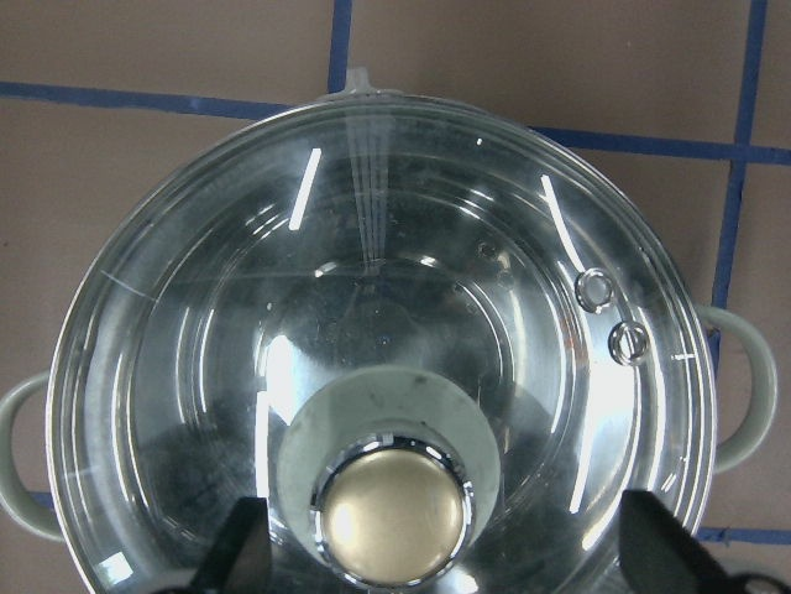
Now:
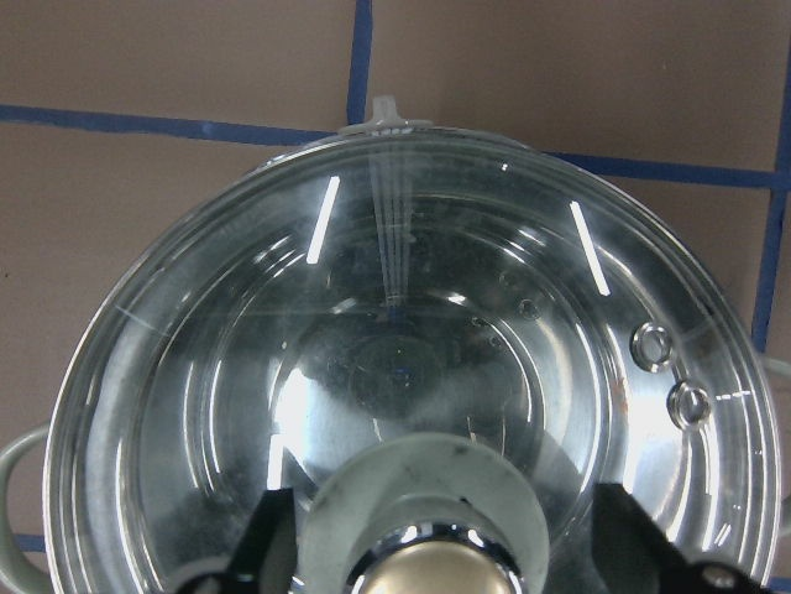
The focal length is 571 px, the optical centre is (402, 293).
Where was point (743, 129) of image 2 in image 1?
[704, 103]
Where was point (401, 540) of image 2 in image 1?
[363, 449]
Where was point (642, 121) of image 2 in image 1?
[608, 96]
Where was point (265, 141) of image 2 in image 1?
[250, 115]
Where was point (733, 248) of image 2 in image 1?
[695, 216]
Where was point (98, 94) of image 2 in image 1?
[90, 71]
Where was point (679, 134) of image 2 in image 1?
[643, 108]
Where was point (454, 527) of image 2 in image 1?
[408, 439]
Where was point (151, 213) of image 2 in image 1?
[142, 184]
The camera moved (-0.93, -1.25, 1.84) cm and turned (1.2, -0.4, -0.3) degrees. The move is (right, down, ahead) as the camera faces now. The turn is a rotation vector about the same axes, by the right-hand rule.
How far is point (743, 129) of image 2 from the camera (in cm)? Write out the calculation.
Same point in image 1: (704, 103)
Lens distortion: small
With the camera's turn undone = (704, 103) rotated by (-1.2, 0.4, 0.3) degrees = (708, 117)
Shift in x = 708 - 743 = -35 px
Pixels from centre = 708 - 402 = 306 px
Depth = (focal length · move right - pixels from centre · move ahead) / shift = (571 · (-0.93) - 306 · 1.84) / (-35) = (-531.03 - 563.04) / (-35) = -1094.07 / (-35) = 31.3 cm
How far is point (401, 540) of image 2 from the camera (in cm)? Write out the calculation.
Same point in image 1: (363, 449)
Lens distortion: small
With the camera's turn undone = (363, 449) rotated by (-1.2, 0.4, 0.3) degrees = (366, 462)
Shift in y = 462 - 540 = -78 px
Pixels from centre = 462 - 293 = 169 px
Depth = (focal length · move down - pixels from centre · move ahead) / shift = (571 · (-1.25) - 169 · 1.84) / (-78) = (-713.75 - 310.96) / (-78) = -1024.71 / (-78) = 13.1 cm
